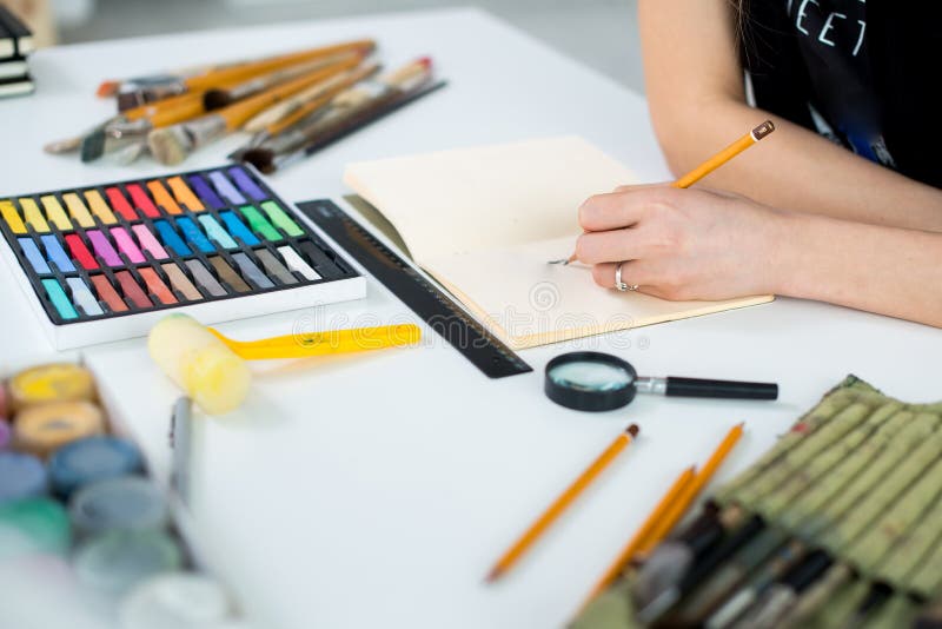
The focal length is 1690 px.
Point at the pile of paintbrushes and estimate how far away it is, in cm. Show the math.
Position in the image: (253, 104)
Endpoints: (48, 146), (440, 83)
Apparent size = sqrt((440 - 48)^2 + (146 - 83)^2) = 397 px
Physical size ≈ 34.1 cm
Depth = focal length * physical size / apparent size = 1690 * 34.1 / 397 = 145.2 cm
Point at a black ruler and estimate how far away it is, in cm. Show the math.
Position in the image: (418, 292)
Endpoints: (300, 203), (524, 372)
Apparent size = sqrt((524 - 300)^2 + (372 - 203)^2) = 281 px
Physical size ≈ 19.4 cm
Depth = focal length * physical size / apparent size = 1690 * 19.4 / 281 = 116.7 cm
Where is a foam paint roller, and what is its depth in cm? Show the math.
Position in the image: (227, 357)
Endpoints: (159, 364), (420, 336)
Apparent size = sqrt((420 - 159)^2 + (364 - 336)^2) = 262 px
Physical size ≈ 16.2 cm
Depth = focal length * physical size / apparent size = 1690 * 16.2 / 262 = 104.5 cm
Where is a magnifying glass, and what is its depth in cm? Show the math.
Position in the image: (624, 383)
Endpoints: (544, 381), (777, 392)
Apparent size = sqrt((777 - 544)^2 + (392 - 381)^2) = 233 px
Physical size ≈ 14.7 cm
Depth = focal length * physical size / apparent size = 1690 * 14.7 / 233 = 106.6 cm
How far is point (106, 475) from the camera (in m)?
0.920
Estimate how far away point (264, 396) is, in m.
1.056
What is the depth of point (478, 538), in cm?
94.7
